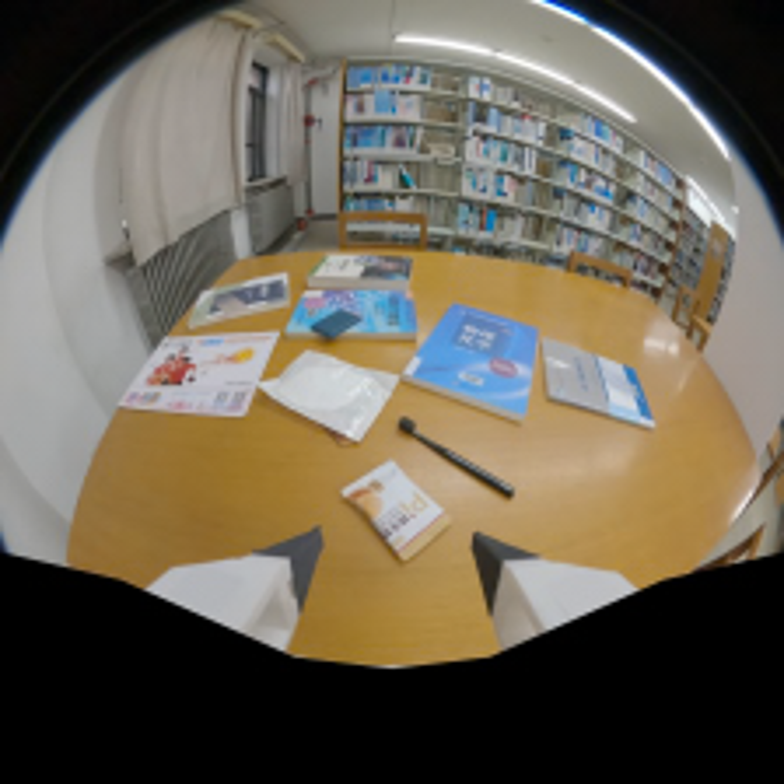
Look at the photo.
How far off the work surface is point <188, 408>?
Relative to the work surface, the height of point <188, 408> is 0.0 cm.
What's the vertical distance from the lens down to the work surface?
The lens's height over the work surface is 33.2 cm.
